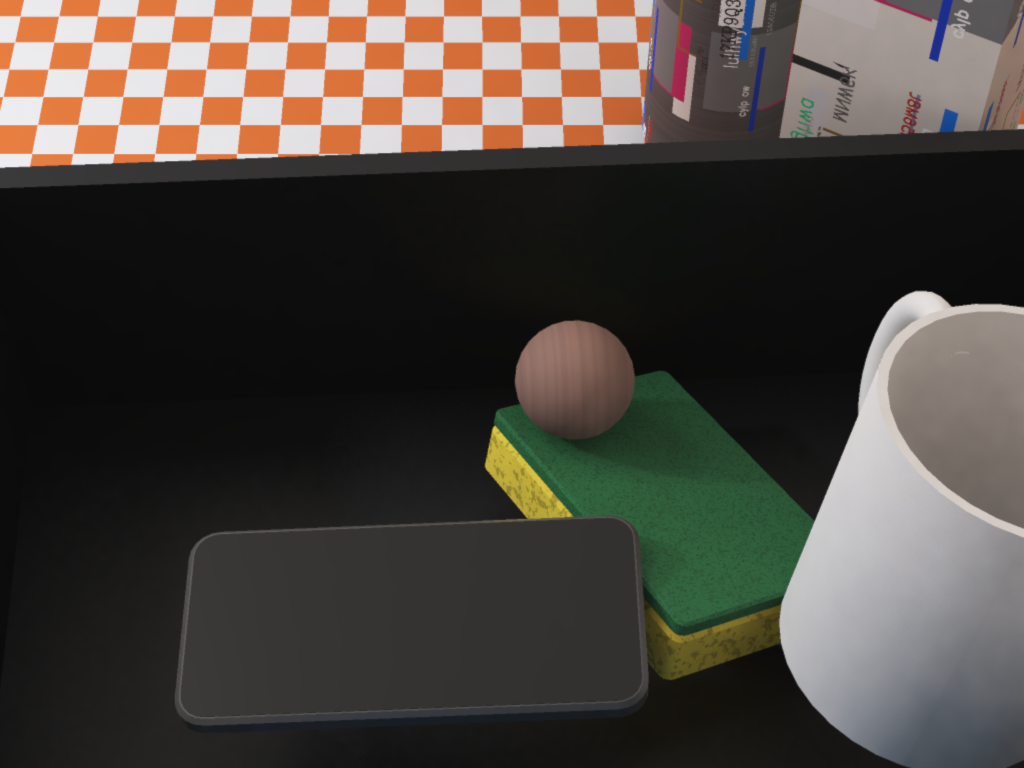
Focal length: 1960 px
I'd like the distance from the camera to the ball at (574, 380). Report lengths in mm. Just the number. Answer: 634
Measure the mug at (918, 556) to the phone at (413, 625), straight line. Report lengths in mm. Just the number. Answer: 159
The mug at (918, 556) closer than the sponge at (678, 513)? Answer: Yes.
Between the ball at (574, 380) and the sponge at (678, 513), how far is it? Report lengths in mm. Just the number. Answer: 55
Could you check which is nearer to the camera, the phone at (413, 625) or the spot at (966, 523)? Answer: spot at (966, 523)
